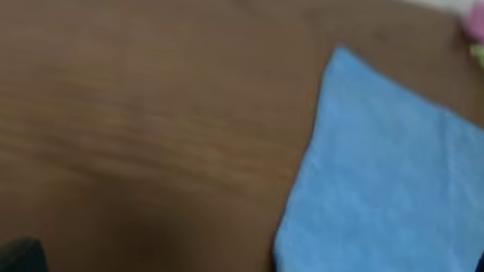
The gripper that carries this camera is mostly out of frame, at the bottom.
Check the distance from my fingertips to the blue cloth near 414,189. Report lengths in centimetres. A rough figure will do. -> 37 cm
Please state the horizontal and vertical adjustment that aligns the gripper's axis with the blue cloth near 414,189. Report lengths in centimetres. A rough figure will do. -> 15 cm to the right; 19 cm down
